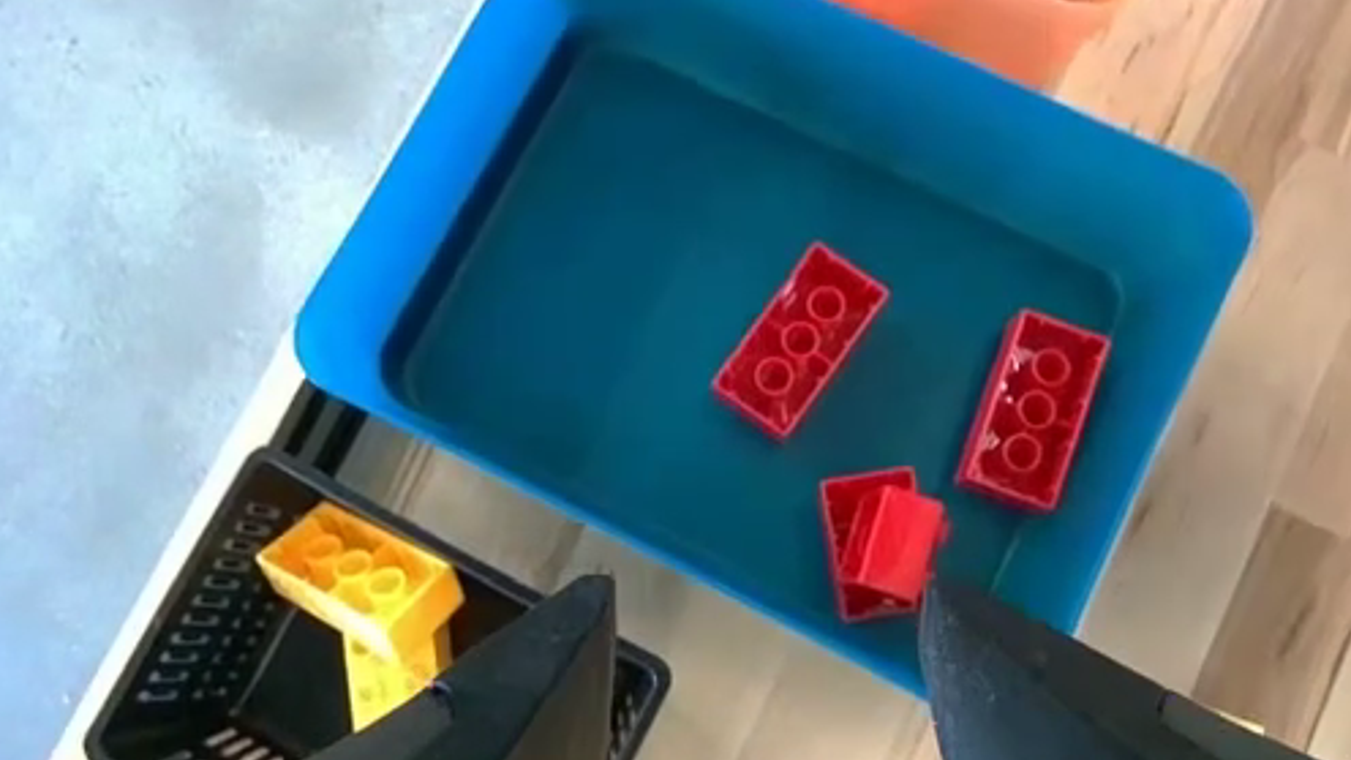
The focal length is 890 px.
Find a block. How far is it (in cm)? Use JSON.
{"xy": [785, 363], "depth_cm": 31.7}
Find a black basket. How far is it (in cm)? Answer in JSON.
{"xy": [221, 709], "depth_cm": 32.0}
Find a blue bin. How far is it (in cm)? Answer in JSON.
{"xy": [676, 123], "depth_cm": 35.1}
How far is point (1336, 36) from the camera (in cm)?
34.8
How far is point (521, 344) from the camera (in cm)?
34.1
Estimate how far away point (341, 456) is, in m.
0.336
